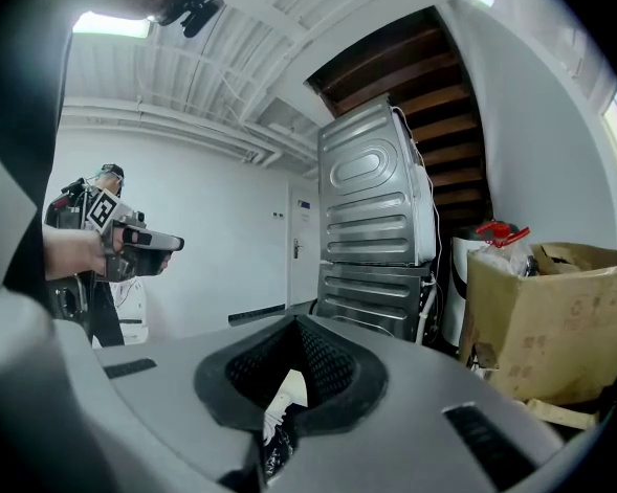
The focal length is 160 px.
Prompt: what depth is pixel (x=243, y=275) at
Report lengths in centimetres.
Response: 205.2

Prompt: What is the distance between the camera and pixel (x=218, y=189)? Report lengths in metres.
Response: 1.816

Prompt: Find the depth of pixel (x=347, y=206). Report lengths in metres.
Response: 0.755

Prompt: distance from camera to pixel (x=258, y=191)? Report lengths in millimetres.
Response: 2215

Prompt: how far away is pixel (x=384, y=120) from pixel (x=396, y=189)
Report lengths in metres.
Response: 0.363

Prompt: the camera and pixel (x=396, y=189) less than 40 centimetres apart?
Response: No.

